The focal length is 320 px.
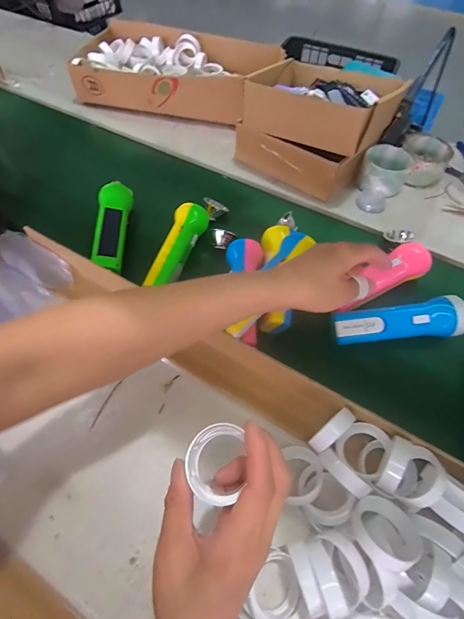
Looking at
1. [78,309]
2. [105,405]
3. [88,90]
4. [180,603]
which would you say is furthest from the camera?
[88,90]

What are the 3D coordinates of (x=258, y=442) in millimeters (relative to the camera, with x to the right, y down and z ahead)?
(17, 87, 211)

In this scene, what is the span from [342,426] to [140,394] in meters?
0.23

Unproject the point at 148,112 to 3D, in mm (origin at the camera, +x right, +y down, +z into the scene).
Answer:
(-177, -419, 684)

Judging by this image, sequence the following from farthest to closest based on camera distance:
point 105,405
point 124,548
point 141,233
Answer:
point 141,233 > point 105,405 > point 124,548

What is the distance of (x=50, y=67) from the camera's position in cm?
73.9

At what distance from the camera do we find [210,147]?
635 millimetres

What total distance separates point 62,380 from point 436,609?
333 mm

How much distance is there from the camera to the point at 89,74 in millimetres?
649

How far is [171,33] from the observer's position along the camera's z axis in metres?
0.75

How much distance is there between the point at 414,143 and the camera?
59.3cm

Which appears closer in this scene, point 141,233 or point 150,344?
point 150,344

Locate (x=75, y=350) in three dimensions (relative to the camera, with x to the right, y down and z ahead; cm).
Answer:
(-11.2, 3.0, 23.1)

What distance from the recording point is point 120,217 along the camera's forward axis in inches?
19.47

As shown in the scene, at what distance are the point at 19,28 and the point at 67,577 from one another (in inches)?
52.41

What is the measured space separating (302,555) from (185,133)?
71.2cm

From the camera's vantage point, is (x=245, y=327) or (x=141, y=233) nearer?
(x=245, y=327)

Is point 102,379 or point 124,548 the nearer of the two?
point 102,379

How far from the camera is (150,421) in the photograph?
368mm

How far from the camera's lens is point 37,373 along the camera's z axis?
0.719 feet

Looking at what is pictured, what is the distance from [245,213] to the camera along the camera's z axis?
22.96 inches

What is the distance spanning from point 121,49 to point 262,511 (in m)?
0.90

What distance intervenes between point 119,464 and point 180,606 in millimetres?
190
